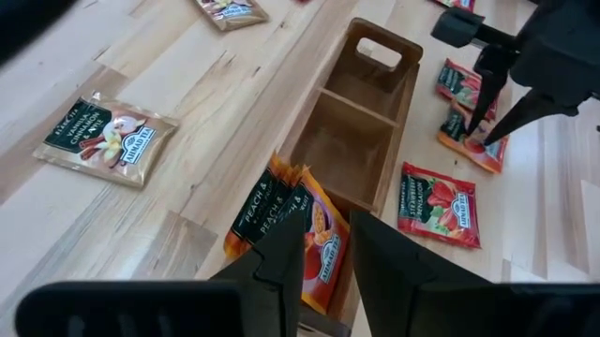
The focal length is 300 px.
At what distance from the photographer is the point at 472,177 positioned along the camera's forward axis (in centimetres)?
29.3

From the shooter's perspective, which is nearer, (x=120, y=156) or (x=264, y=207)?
(x=264, y=207)

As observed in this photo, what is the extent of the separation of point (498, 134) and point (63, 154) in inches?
14.75

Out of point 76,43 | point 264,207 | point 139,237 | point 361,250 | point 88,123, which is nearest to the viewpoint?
point 361,250

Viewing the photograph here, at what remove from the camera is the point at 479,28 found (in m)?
0.259

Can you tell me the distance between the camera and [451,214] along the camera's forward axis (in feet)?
0.864

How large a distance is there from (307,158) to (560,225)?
0.844 feet

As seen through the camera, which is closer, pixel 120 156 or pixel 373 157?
pixel 120 156

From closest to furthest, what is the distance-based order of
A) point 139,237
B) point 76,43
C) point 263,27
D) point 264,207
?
point 264,207 < point 139,237 < point 76,43 < point 263,27

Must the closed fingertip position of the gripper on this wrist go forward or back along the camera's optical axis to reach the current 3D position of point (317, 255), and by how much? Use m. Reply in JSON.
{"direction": "forward", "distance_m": 0.070}

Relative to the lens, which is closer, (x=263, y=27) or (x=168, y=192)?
(x=168, y=192)

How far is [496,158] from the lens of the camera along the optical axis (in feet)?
1.017

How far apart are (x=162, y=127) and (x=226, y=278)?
21.0 centimetres

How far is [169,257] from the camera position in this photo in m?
0.201

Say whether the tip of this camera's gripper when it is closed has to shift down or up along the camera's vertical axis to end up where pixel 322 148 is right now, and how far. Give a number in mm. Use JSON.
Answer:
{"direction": "up", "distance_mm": 39}

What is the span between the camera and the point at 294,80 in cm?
29.9

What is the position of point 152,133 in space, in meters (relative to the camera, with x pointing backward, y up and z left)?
(-0.234, 0.030, 0.116)

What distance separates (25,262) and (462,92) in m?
0.414

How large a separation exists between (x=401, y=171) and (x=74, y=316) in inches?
10.59

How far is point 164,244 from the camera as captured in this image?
0.204 m

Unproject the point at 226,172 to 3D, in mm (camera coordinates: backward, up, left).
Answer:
(-238, -1, 59)

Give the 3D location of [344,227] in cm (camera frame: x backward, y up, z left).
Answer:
(-20.6, -3.8, -2.9)

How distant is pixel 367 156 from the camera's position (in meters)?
0.267

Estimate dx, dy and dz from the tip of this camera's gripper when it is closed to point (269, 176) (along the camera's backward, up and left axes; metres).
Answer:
(-0.066, 0.016, 0.029)

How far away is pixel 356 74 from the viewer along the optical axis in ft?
0.988

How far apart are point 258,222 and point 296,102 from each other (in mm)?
157

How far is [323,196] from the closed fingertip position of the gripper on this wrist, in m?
0.086
